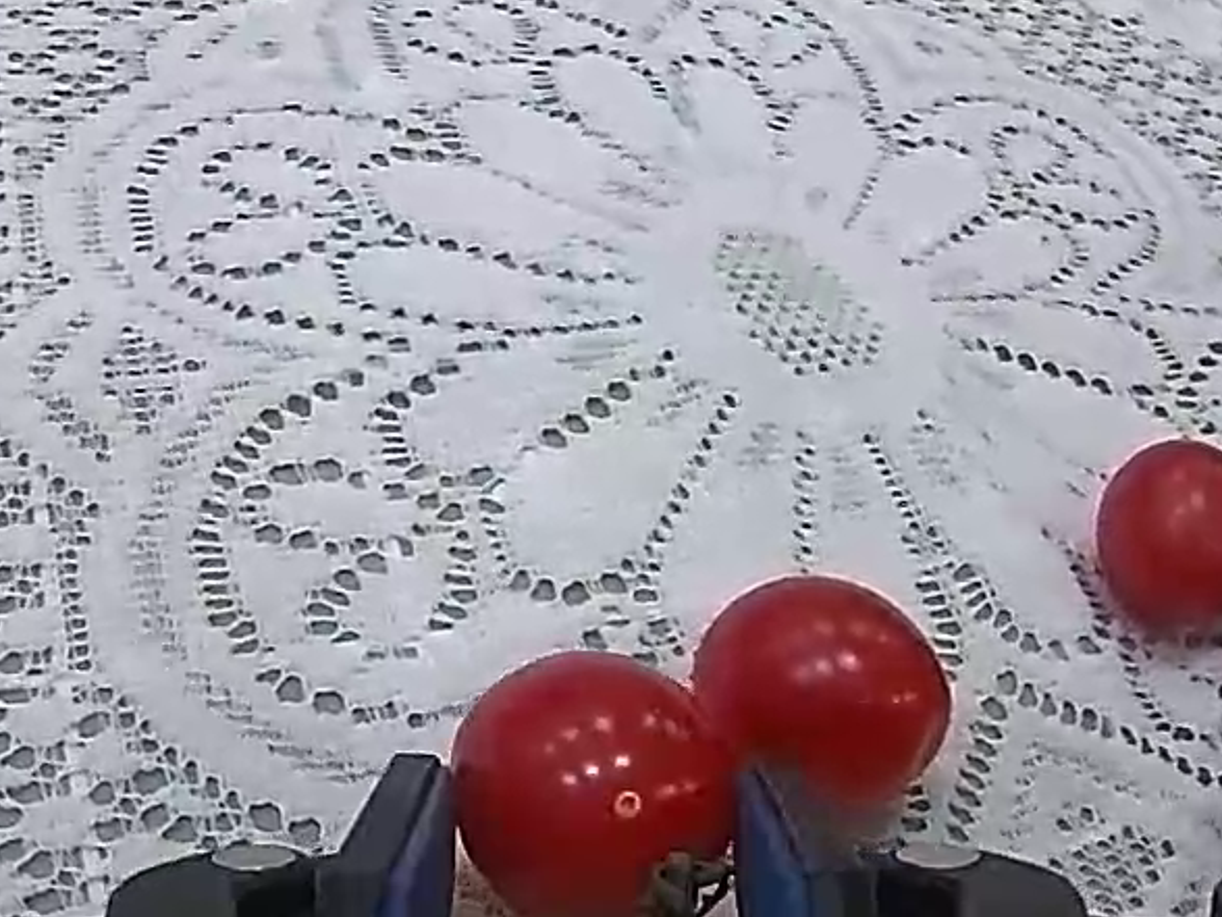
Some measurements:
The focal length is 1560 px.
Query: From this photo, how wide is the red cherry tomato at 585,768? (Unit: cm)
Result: roughly 2.7 cm
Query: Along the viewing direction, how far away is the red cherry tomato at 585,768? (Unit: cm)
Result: roughly 14.6 cm
